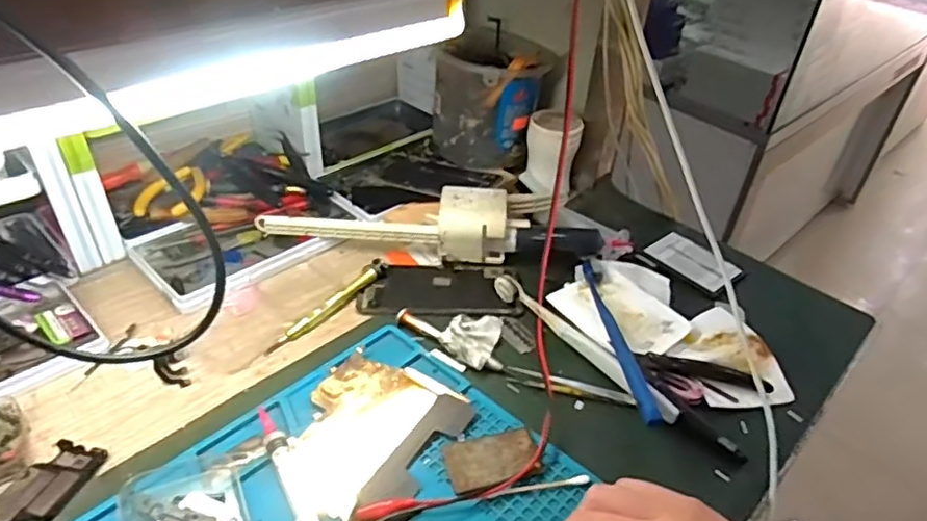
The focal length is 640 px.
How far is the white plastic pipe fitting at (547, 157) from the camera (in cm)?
67.3
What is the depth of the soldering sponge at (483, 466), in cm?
41.9
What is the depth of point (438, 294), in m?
0.54
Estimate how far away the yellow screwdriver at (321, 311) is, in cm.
52.2
